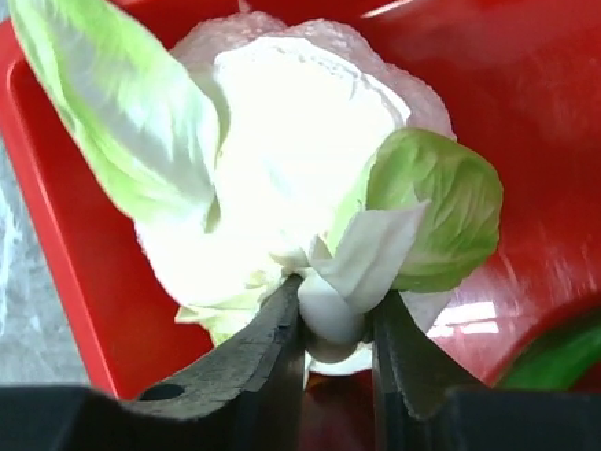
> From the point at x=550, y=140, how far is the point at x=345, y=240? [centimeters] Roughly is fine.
It's about 10 centimetres.
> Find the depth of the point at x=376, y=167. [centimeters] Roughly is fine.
It's 12 centimetres away.
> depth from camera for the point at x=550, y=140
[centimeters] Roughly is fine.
Its depth is about 17 centimetres.
